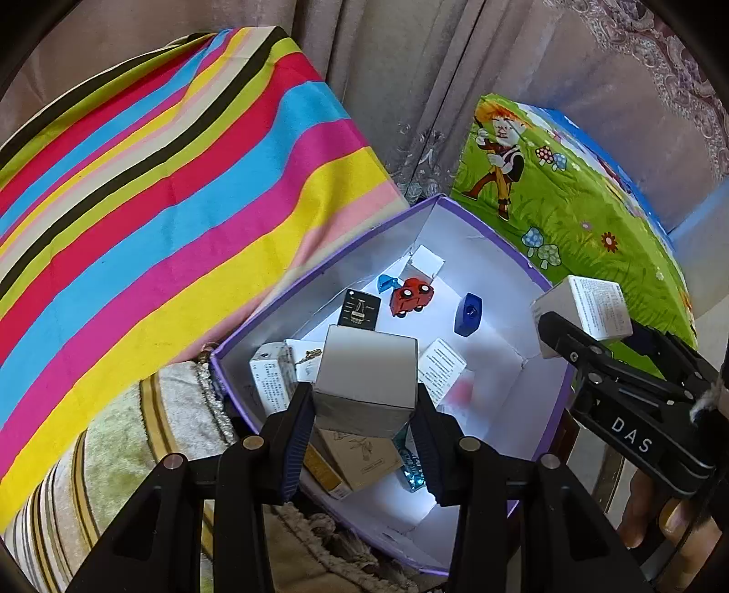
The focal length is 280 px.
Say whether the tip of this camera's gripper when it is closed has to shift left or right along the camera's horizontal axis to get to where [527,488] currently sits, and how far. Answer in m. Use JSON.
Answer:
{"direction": "right", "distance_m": 0.050}

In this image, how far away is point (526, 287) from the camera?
29.4 centimetres

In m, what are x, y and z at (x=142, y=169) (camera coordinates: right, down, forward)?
(-0.279, -0.188, 0.244)

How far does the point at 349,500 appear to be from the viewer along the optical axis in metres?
0.232

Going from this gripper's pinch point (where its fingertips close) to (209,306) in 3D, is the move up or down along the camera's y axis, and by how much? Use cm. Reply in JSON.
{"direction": "up", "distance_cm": 4.1}

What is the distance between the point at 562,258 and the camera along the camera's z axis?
44.2 centimetres

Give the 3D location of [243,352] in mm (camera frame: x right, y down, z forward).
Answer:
(-87, 28, 199)

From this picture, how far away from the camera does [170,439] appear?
11.0 centimetres

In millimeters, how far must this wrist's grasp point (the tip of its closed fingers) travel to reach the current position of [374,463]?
119

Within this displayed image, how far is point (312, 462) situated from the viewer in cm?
20.6

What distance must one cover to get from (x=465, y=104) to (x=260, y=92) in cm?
73.1

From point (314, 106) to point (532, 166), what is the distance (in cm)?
40.5

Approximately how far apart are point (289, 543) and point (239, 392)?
0.108 metres

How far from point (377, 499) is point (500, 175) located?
0.569 m

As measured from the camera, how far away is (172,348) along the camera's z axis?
0.168m

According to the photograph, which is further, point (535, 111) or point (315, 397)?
point (535, 111)

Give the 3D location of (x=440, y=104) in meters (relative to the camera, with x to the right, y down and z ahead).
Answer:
(0.258, -0.674, 0.685)

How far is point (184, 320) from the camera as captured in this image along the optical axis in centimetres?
17.9

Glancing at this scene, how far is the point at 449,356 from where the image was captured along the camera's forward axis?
0.244 meters

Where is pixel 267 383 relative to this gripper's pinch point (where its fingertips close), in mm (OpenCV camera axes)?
(-72, 18, 76)

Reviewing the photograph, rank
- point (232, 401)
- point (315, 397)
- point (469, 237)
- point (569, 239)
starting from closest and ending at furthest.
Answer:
point (315, 397), point (232, 401), point (469, 237), point (569, 239)

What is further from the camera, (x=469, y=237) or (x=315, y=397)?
(x=469, y=237)

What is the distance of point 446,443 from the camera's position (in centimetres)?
8.0

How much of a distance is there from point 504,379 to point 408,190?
914 millimetres

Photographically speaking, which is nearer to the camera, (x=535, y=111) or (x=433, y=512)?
(x=433, y=512)

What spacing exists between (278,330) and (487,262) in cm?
25.3

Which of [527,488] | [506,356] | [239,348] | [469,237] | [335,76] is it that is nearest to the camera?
[527,488]
